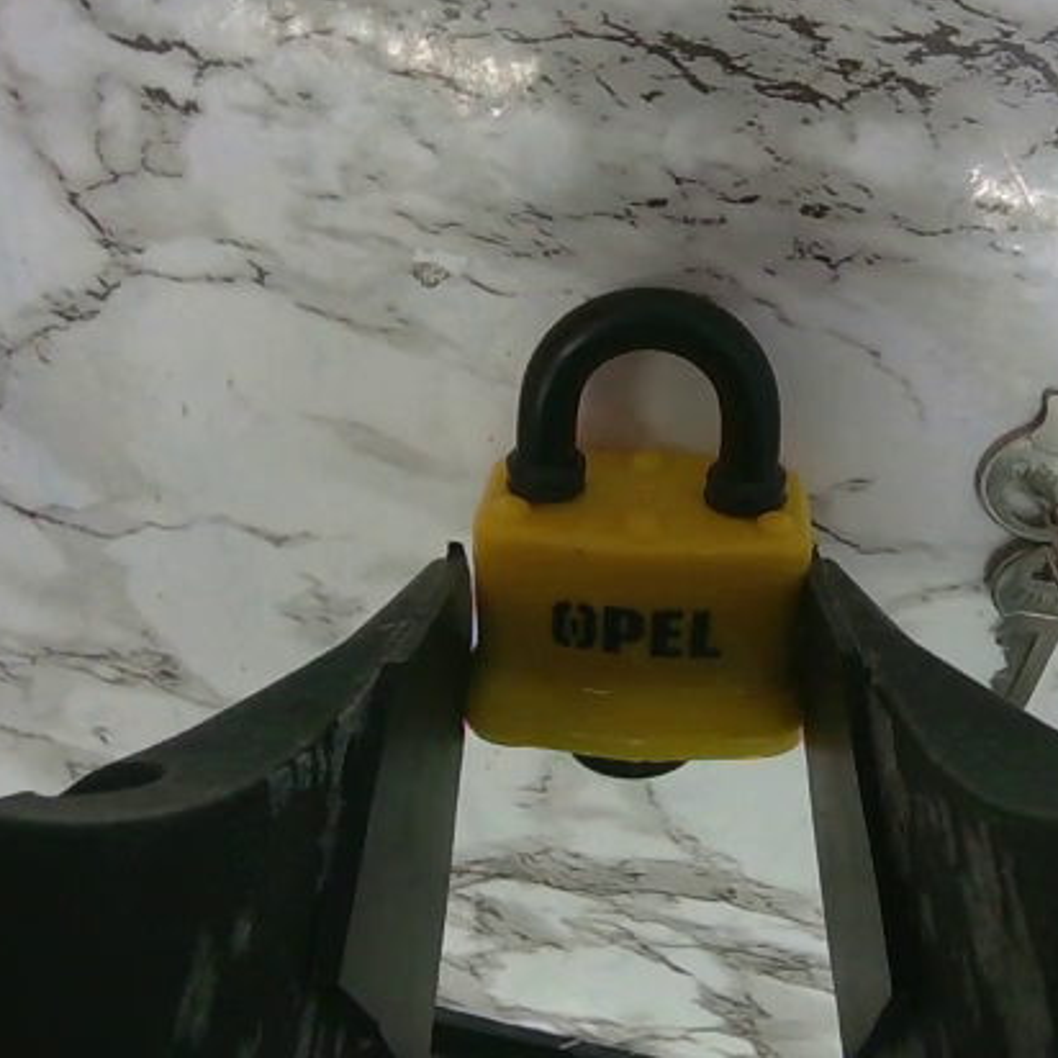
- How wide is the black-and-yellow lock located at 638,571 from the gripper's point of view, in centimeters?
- Just about 4.2 cm.
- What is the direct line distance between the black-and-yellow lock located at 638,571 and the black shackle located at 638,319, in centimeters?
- It's about 3.1 cm.
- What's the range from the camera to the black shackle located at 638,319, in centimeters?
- It's about 12.1 cm away.
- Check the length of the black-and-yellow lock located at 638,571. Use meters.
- Probably 0.062 m.
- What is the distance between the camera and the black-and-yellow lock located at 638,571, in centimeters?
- The depth is 12.5 cm.
